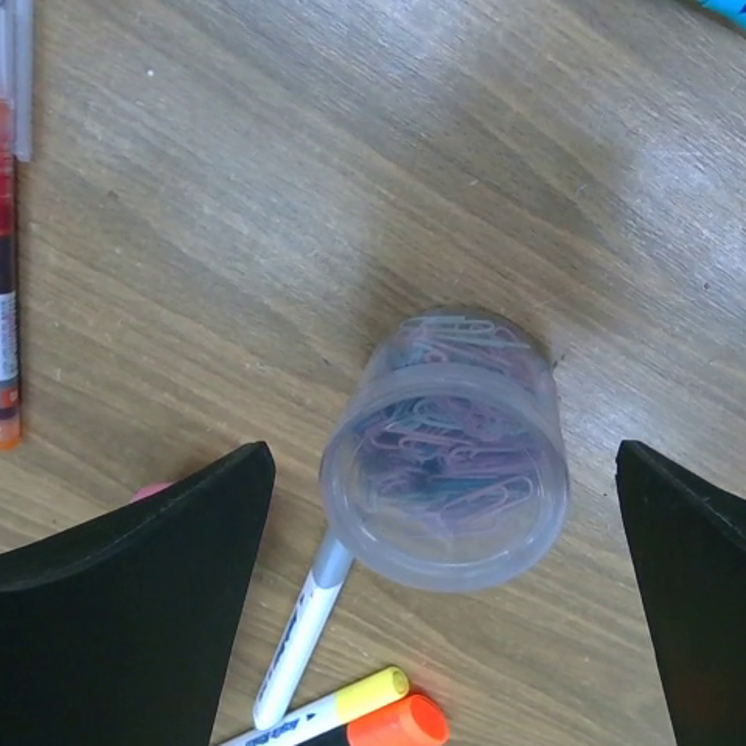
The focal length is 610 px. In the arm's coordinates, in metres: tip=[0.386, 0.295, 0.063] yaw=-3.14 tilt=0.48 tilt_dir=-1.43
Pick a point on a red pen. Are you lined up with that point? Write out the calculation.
Red pen: at (11, 70)
Where the gripper would land: (440, 456)
Offset right in the image ≈ -0.111 m
Offset up in the image ≈ 0.089 m
Image right, in the arm's axes = (cos(yaw), sin(yaw)) = (cos(-3.14), sin(-3.14)) = (-1.000, -0.002)
Image up, in the arm's axes = (-sin(yaw), cos(yaw)) = (0.002, -1.000)
Move = offset right × image right + offset up × image up = -0.111 × (-1.000, -0.002) + 0.089 × (0.002, -1.000) = (0.111, -0.089) m
Target = tip + move = (0.386, 0.295) + (0.111, -0.089) = (0.497, 0.206) m
Distance to move = √(0.111² + (-0.089)²) = 0.142 m
Lined up (within 0.02 m)? 0.142 ≥ 0.02, so no
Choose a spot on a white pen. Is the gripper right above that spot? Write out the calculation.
White pen: at (325, 582)
Where the gripper would land: (440, 456)
Offset right in the image ≈ -0.046 m
Offset up in the image ≈ -0.073 m
Image right, in the arm's axes = (cos(yaw), sin(yaw)) = (cos(-3.14), sin(-3.14)) = (-1.000, -0.002)
Image up, in the arm's axes = (-sin(yaw), cos(yaw)) = (0.002, -1.000)
Move = offset right × image right + offset up × image up = -0.046 × (-1.000, -0.002) + (-0.073) × (0.002, -1.000) = (0.046, 0.073) m
Target = tip + move = (0.386, 0.295) + (0.046, 0.073) = (0.432, 0.368) m
Distance to move = √(0.046² + 0.073²) = 0.086 m
Lined up (within 0.02 m)? 0.086 ≥ 0.02, so no
